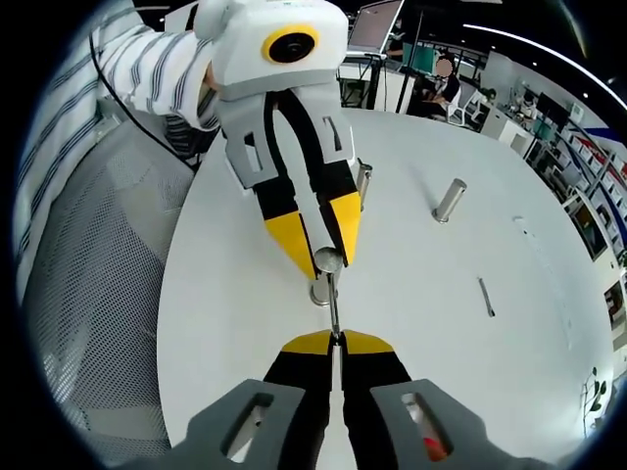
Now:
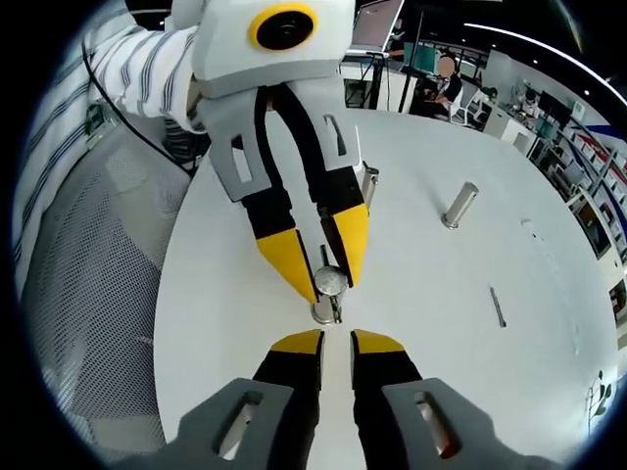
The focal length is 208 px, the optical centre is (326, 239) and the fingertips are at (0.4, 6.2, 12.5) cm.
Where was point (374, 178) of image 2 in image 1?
[368, 174]
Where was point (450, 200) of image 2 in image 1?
[440, 195]
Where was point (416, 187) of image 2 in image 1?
[410, 183]
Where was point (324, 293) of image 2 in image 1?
[322, 271]
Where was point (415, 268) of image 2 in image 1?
[406, 258]
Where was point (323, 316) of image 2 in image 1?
[321, 299]
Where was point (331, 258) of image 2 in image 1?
[328, 240]
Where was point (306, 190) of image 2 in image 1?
[307, 181]
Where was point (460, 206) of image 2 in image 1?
[450, 201]
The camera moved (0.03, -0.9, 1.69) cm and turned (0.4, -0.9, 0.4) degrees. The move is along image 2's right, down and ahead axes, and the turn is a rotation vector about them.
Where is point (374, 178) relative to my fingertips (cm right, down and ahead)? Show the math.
In image 1: (368, 174)
Lens distortion: small
With the camera's turn undone = (368, 174) rotated by (-0.4, 0.9, -0.4) degrees = (371, 175)
Parallax in x = 371 - 374 = -3 px, too small to triangulate
Depth ≈ 18.9 cm
Right of the camera ≈ 4.6 cm
Down from the camera ≈ -5.8 cm
Offset = (right, down, depth) - fingertips = (4.6, -5.8, 18.9) - (0.4, 6.2, 12.5) = (4.2, -12.0, 6.4) cm
Between the fingers? no
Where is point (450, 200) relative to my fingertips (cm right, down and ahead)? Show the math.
In image 1: (440, 195)
Lens distortion: too large to triangulate
Depth ≈ 27.3 cm
Right of the camera ≈ 18.8 cm
Down from the camera ≈ -6.0 cm
Offset = (right, down, depth) - fingertips = (18.8, -6.0, 27.3) - (0.4, 6.2, 12.5) = (18.4, -12.2, 14.8) cm
Between the fingers? no
